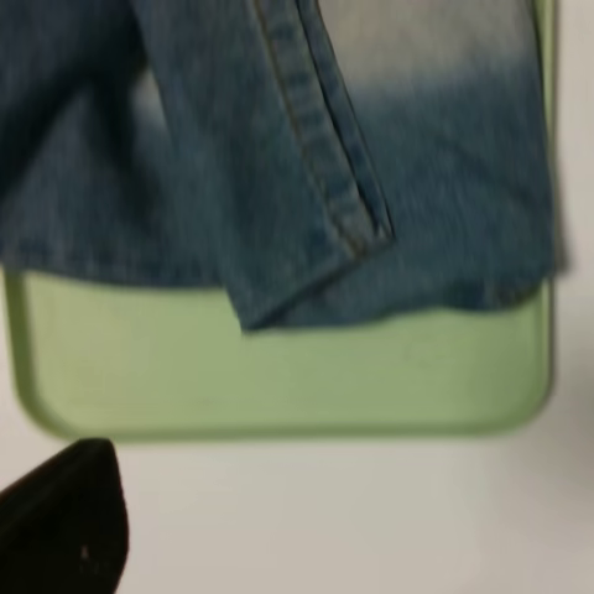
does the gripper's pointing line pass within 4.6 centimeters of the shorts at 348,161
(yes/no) yes
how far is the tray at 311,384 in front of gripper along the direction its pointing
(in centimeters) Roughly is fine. 22 centimeters
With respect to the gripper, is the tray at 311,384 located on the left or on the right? left
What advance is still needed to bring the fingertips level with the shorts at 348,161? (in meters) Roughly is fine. 0.22 meters
